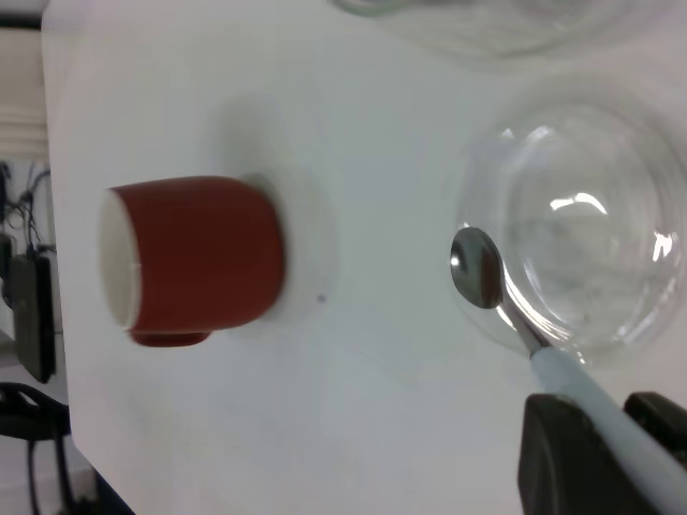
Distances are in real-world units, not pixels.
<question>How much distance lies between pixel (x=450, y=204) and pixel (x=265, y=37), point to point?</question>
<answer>171 mm</answer>
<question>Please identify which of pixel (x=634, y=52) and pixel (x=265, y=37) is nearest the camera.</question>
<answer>pixel (x=634, y=52)</answer>
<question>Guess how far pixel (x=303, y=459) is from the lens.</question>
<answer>384 mm</answer>
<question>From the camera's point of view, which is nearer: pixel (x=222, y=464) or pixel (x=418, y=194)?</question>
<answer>pixel (x=418, y=194)</answer>
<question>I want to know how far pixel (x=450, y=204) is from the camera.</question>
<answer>263 mm</answer>
